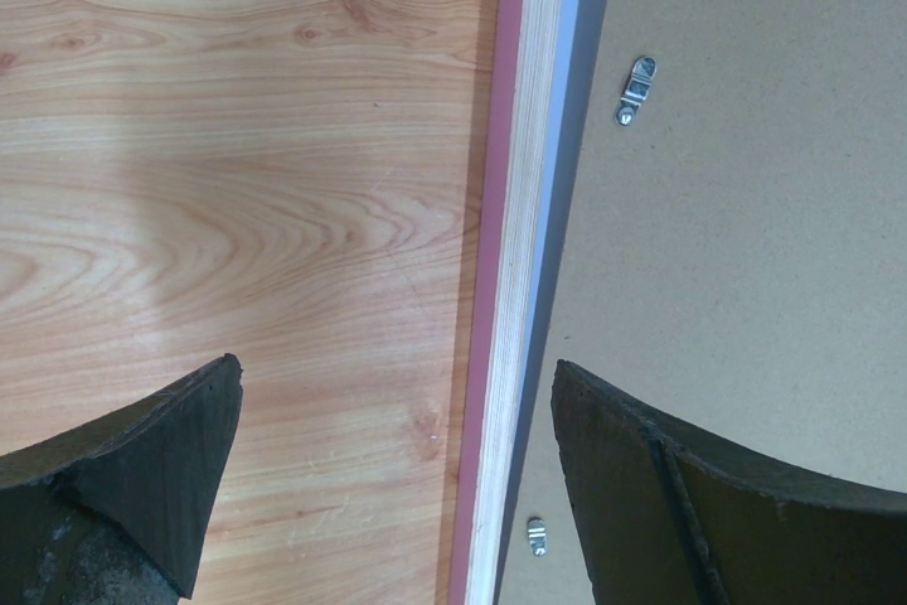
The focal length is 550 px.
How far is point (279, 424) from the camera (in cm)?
23.2
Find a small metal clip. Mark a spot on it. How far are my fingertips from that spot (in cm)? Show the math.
Where the fingertips would meet: at (393, 371), depth ~ 14.9 cm
Small metal clip: at (635, 91), depth ~ 23.1 cm
Forward = object depth - fingertip depth = 23.1 - 14.9 = 8.2 cm
Right of the fingertips ~ 10.2 cm
Down from the fingertips ~ -11.0 cm
Total distance = sqrt(forward**2 + right**2 + down**2) = sqrt(8.2**2 + 10.2**2 + (-11.0)**2) = 17.1 cm
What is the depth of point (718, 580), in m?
0.073
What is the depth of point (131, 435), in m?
0.090
